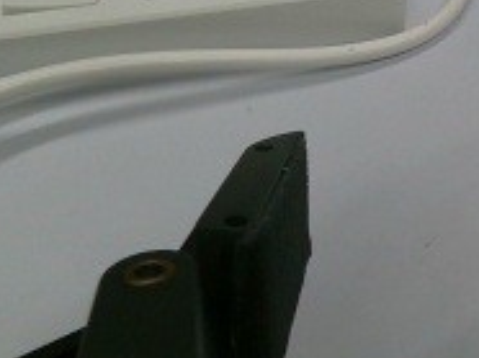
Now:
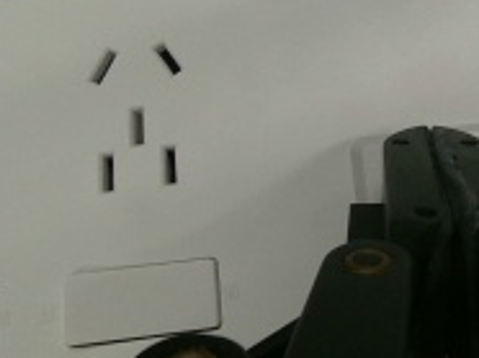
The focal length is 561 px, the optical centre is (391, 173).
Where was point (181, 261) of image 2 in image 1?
out of view
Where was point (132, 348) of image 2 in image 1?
out of view
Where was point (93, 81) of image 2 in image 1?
out of view
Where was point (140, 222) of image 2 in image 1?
out of view
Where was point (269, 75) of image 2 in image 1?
out of view
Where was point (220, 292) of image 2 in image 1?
out of view
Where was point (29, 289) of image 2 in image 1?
out of view
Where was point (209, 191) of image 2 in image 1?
out of view
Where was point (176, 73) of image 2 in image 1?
out of view
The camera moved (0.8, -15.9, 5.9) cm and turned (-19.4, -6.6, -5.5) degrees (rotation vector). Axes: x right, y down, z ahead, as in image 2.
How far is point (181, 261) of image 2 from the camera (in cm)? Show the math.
In image 1: out of view, so can't triangulate
Depth by eye ≈ 10.9 cm
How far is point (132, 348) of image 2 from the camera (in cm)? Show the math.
In image 1: out of view, so can't triangulate
Depth by eye ≈ 10.6 cm
